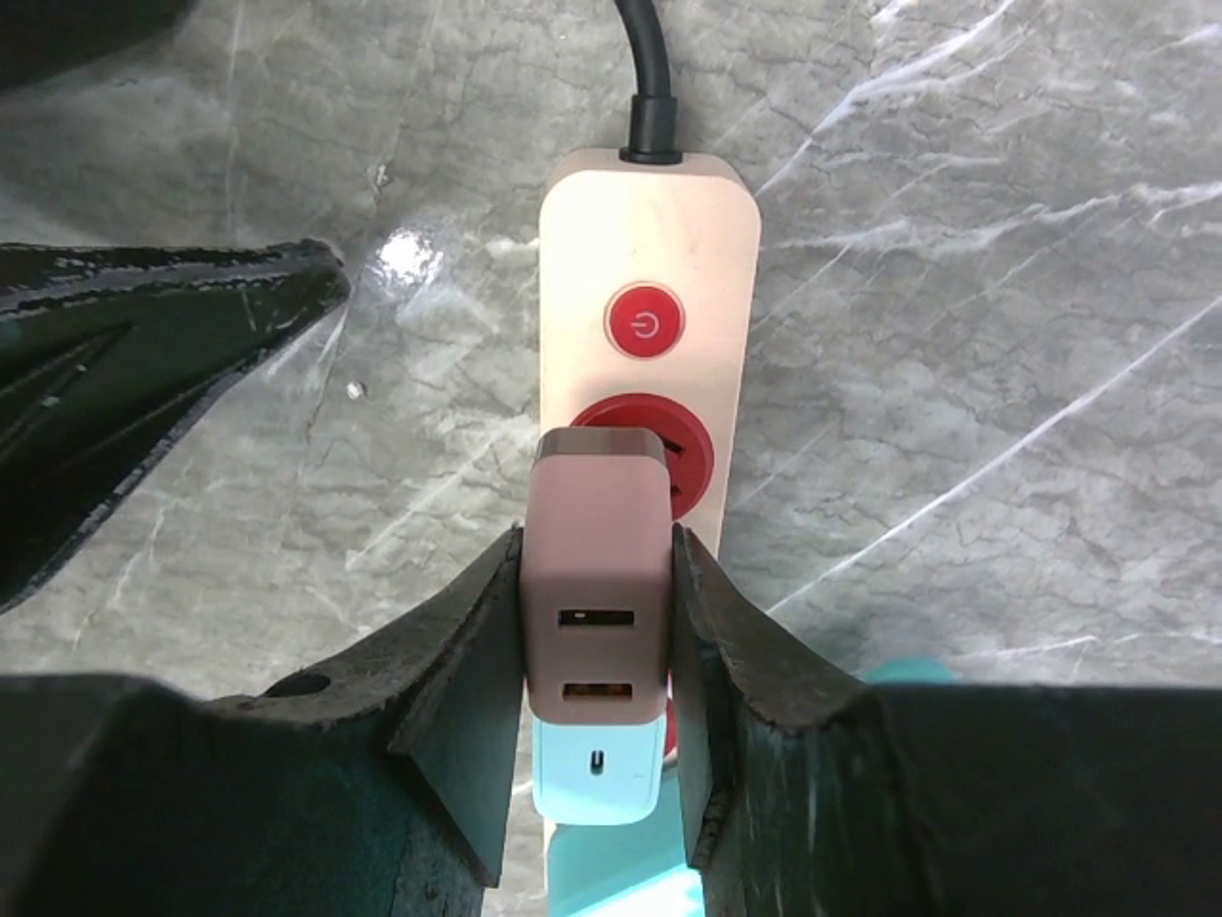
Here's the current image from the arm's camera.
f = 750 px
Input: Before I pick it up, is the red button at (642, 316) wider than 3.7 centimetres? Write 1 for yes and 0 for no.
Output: 0
